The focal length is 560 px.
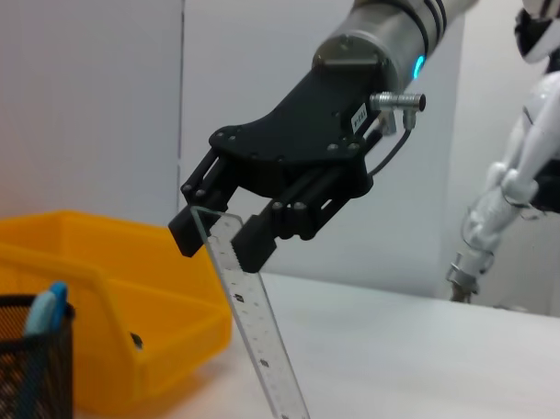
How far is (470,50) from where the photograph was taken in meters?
2.30

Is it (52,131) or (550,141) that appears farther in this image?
(550,141)

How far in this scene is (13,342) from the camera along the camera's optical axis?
1.003 ft

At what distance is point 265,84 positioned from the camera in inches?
32.21

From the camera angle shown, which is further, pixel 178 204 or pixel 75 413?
pixel 178 204

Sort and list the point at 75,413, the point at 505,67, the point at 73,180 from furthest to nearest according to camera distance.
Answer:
1. the point at 505,67
2. the point at 73,180
3. the point at 75,413

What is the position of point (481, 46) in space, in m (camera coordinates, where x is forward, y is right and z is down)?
(2.287, 0.811, -0.659)

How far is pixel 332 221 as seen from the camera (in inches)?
32.53

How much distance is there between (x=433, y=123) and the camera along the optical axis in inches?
30.37

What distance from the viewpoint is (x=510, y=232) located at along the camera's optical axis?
2.38 m

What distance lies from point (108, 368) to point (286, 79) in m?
0.52

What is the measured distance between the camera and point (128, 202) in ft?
2.46

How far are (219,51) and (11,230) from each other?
1.388 feet

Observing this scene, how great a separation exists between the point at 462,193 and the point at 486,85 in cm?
44.8

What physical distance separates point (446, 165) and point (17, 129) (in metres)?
0.54

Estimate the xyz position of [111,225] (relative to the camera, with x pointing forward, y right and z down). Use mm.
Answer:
(557, -167, 16)

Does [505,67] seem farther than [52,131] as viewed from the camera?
Yes

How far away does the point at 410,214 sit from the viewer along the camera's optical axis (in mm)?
797

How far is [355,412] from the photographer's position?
46.7cm

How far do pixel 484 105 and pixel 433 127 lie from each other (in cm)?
169.5

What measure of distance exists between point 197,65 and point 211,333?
1.599 ft

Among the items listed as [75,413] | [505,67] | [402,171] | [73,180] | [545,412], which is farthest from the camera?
[505,67]

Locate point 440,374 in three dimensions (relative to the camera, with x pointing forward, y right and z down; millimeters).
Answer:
(549, 156, 160)
